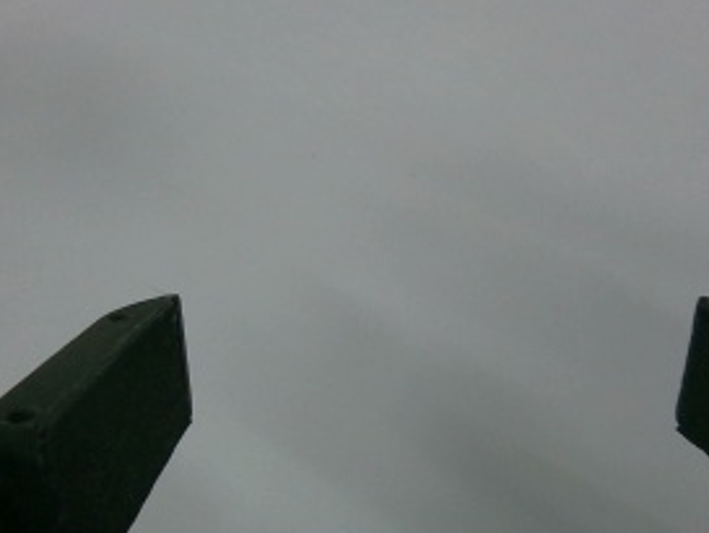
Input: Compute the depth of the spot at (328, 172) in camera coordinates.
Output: ~20.0 centimeters.
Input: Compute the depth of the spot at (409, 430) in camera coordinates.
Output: ~14.5 centimeters.
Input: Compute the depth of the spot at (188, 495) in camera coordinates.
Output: ~14.2 centimeters.
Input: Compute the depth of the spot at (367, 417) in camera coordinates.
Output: ~14.9 centimeters.
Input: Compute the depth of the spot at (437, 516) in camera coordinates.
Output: ~13.3 centimeters.
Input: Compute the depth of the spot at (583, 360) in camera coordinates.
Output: ~15.1 centimeters.
